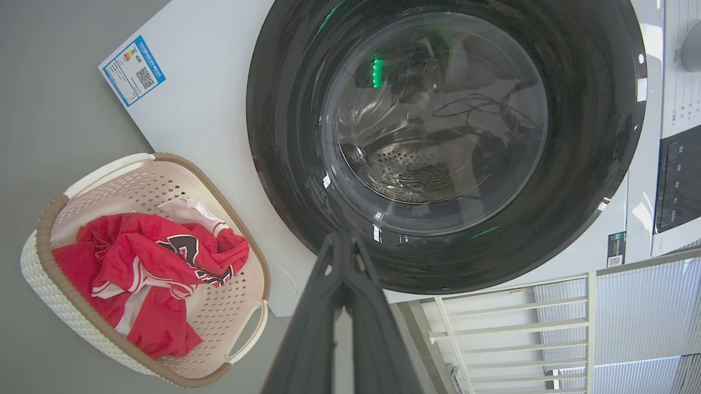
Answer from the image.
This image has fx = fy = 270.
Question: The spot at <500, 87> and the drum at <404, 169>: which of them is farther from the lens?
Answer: drum at <404, 169>

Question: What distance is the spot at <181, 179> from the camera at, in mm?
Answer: 389

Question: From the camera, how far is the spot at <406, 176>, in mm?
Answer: 387

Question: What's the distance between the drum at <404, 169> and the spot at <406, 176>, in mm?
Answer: 11

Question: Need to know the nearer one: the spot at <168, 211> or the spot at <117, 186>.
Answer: spot at <117, 186>

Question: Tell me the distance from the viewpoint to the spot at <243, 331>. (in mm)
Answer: 470

